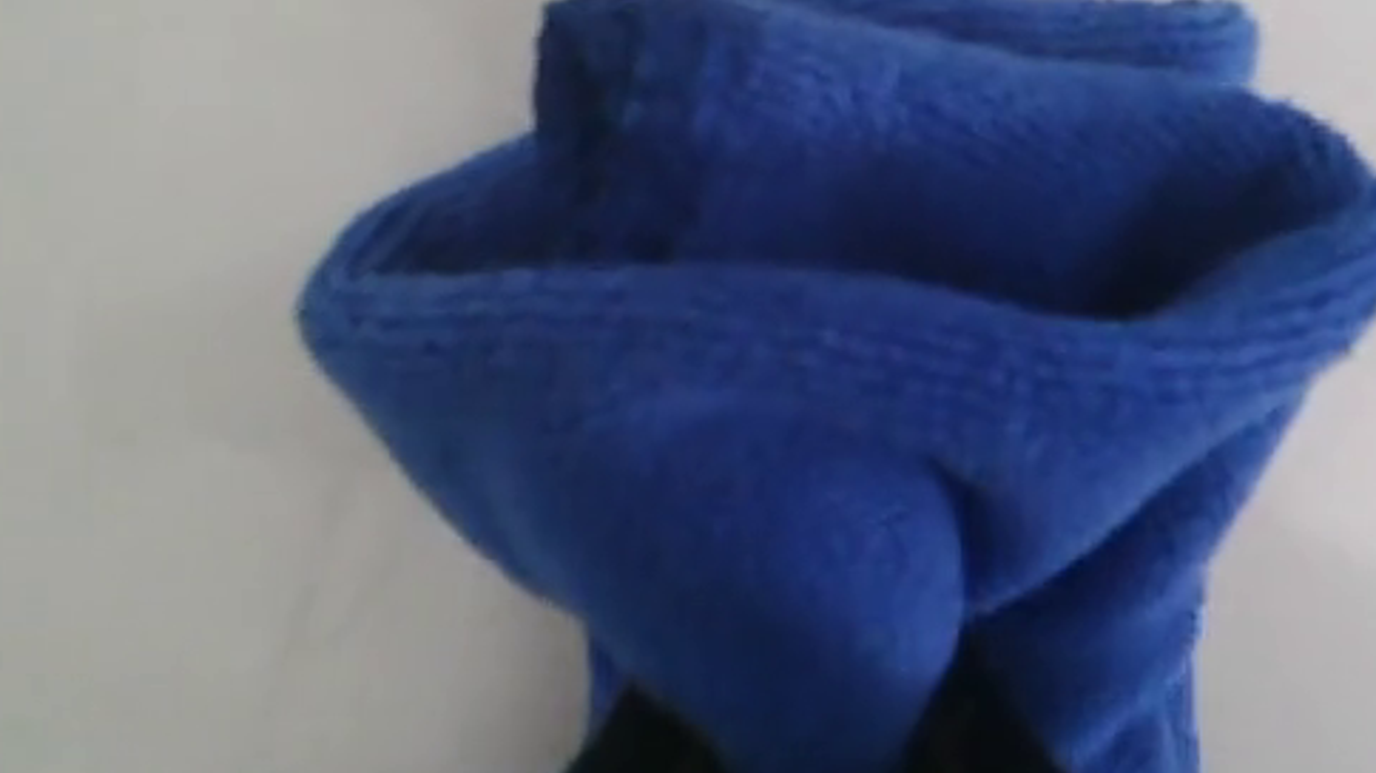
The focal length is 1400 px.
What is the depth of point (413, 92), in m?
0.13
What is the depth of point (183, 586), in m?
0.14
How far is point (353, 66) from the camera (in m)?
0.12
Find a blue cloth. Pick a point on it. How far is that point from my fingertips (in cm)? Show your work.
Where the fingertips would meet: at (811, 715), depth: about 12.0 cm
Blue cloth: at (874, 336), depth: about 7.9 cm
Ahead = object depth - fingertip depth = 7.9 - 12.0 = -4.1 cm
Right of the fingertips: about 0.4 cm
Down from the fingertips: about -3.2 cm
Total distance = sqrt(ahead^2 + right^2 + down^2) = sqrt((-4.1)^2 + 0.4^2 + (-3.2)^2) = 5.2 cm
